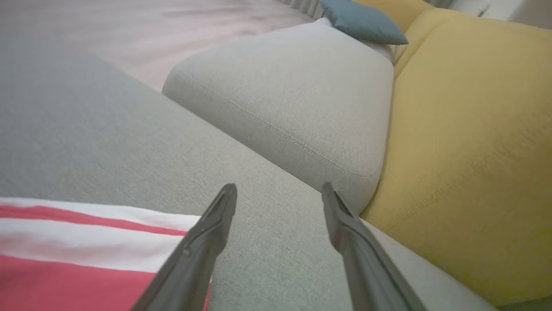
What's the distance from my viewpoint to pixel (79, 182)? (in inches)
about 7.8 inches
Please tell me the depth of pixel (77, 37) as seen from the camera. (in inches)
about 38.4 inches
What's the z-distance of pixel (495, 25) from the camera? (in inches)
about 19.5 inches
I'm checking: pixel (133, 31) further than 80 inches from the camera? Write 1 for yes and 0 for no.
0
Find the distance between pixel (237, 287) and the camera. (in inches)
about 7.2 inches
